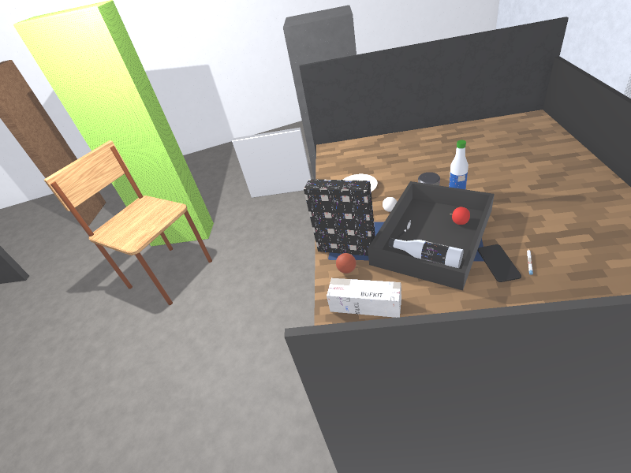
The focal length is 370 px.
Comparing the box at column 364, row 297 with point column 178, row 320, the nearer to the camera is the box at column 364, row 297.
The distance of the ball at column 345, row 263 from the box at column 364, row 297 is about 0.17 meters.
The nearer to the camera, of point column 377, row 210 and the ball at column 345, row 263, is the ball at column 345, row 263.
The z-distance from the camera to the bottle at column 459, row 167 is 1.33 meters.
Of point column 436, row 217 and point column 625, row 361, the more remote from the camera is point column 436, row 217.
